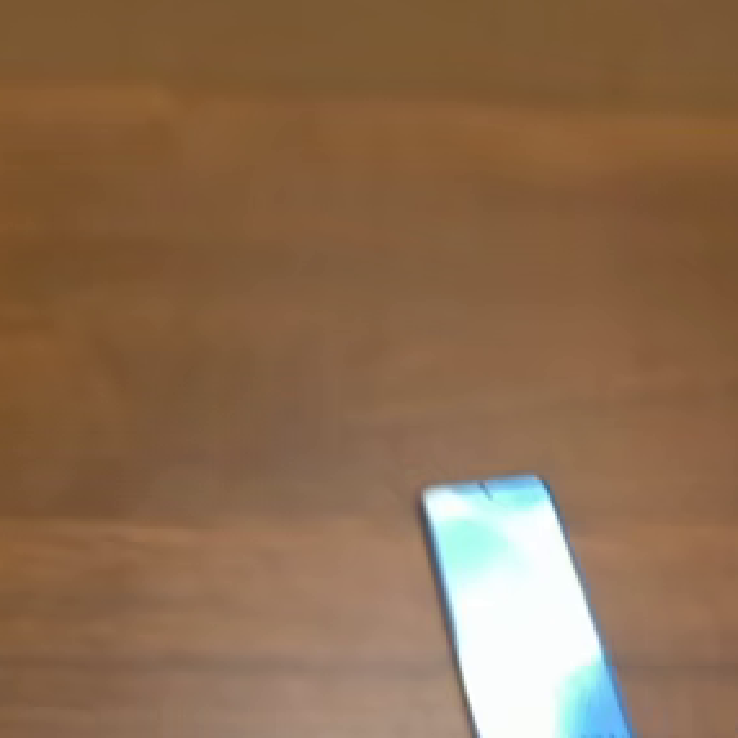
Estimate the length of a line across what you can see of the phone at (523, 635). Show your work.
Physical size ≈ 7.8 cm
Edge pixels: (454, 653), (592, 619)
Apparent size = √((592 − 454)² + (653 − 619)²) = 142 px
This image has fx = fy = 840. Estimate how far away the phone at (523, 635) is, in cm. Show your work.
Distance = focal length × physical size / apparent size = 840 × 7.8 / 142 = 46.1 cm
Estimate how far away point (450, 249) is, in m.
0.59
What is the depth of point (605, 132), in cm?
67.5
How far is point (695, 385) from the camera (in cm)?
53.8
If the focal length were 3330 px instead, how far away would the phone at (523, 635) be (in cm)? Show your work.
Distance = focal length × physical size / apparent size = 3330 × 7.8 / 142 = 182.9 cm
